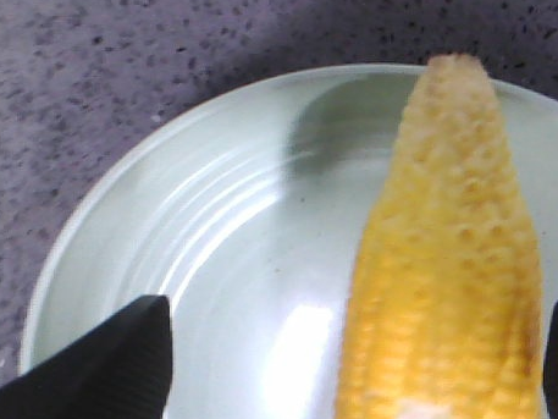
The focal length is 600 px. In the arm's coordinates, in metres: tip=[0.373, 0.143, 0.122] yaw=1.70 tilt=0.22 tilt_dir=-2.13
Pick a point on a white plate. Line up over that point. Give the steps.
White plate: at (233, 213)
Spot straight below the gripper: (363, 340)
Gap right in the image: about -0.042 m
Gap up in the image: about 0.012 m
Image right, in the arm's axes = (cos(yaw), sin(yaw)) = (cos(1.70), sin(1.70)) = (-0.129, 0.992)
Image up, in the arm's axes = (-sin(yaw), cos(yaw)) = (-0.992, -0.129)
Move = gap right * image right + gap up * image up = -0.042 * (-0.129, 0.992) + 0.012 * (-0.992, -0.129) = (-0.006, -0.043) m
Goal = tip + move = (0.373, 0.143) + (-0.006, -0.043) = (0.367, 0.100) m
Length of the move = sqrt((-0.006)^2 + (-0.043)^2) = 0.043 m
Lined up before moving (within 0.02 m)? 0.043 >= 0.02, so no
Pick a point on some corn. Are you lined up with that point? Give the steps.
Corn: at (436, 400)
Spot straight below the gripper: (363, 340)
Gap right in the image: about 0.015 m
Gap up in the image: about 0.001 m
Image right, in the arm's axes = (cos(yaw), sin(yaw)) = (cos(1.70), sin(1.70)) = (-0.129, 0.992)
Image up, in the arm's axes = (-sin(yaw), cos(yaw)) = (-0.992, -0.129)
Move = gap right * image right + gap up * image up = 0.015 * (-0.129, 0.992) + 0.001 * (-0.992, -0.129) = (-0.003, 0.015) m
Goal = tip + move = (0.373, 0.143) + (-0.003, 0.015) = (0.370, 0.158) m
Length of the move = sqrt((-0.003)^2 + 0.015^2) = 0.015 m
Lined up (within 0.02 m)? 0.015 < 0.02, so yes
